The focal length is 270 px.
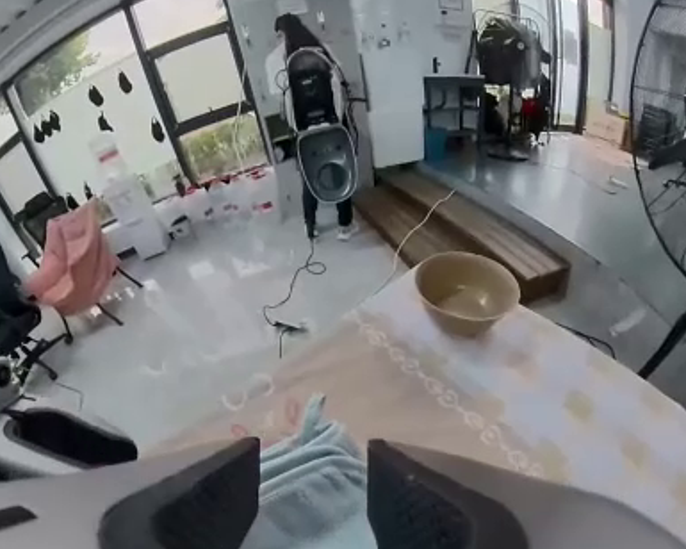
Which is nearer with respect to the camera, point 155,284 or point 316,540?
point 316,540

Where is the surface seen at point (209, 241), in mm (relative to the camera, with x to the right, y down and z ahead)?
(-1288, -346, 2421)

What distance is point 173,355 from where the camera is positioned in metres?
1.34

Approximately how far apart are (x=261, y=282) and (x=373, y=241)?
866 millimetres

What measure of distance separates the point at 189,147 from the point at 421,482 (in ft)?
11.04

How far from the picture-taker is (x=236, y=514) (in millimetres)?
63

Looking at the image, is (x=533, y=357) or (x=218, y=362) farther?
(x=218, y=362)

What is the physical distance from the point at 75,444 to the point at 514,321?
466 millimetres

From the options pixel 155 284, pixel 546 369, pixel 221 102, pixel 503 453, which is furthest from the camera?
pixel 221 102

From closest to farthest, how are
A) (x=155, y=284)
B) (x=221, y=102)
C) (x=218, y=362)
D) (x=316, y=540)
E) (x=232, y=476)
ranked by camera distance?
1. (x=232, y=476)
2. (x=316, y=540)
3. (x=218, y=362)
4. (x=155, y=284)
5. (x=221, y=102)

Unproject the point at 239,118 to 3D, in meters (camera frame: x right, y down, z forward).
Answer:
(-1.057, -1.702, 2.583)

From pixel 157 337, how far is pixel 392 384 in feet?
5.83

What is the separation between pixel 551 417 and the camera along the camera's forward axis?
0.20m

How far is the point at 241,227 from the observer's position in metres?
2.54

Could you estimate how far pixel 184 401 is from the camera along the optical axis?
108.7cm

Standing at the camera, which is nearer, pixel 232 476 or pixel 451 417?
pixel 232 476

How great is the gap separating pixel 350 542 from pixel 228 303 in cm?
169.2

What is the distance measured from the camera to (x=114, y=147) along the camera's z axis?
185.3 cm

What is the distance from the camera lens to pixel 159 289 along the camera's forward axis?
6.292ft

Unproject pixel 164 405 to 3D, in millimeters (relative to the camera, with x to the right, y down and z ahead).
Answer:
(-895, 650, 1074)

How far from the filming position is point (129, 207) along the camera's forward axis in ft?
7.05

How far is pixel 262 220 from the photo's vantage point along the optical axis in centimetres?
248.5

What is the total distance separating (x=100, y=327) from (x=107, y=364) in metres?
0.54
